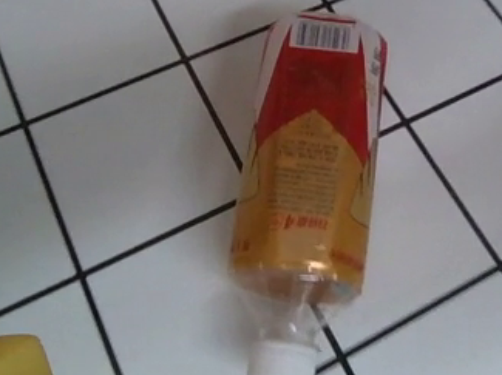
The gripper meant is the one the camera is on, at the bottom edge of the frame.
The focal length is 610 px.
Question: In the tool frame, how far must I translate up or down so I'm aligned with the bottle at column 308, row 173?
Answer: down 64 millimetres

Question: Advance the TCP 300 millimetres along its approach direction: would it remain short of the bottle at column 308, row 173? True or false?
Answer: false

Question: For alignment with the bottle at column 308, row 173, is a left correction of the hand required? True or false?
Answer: true

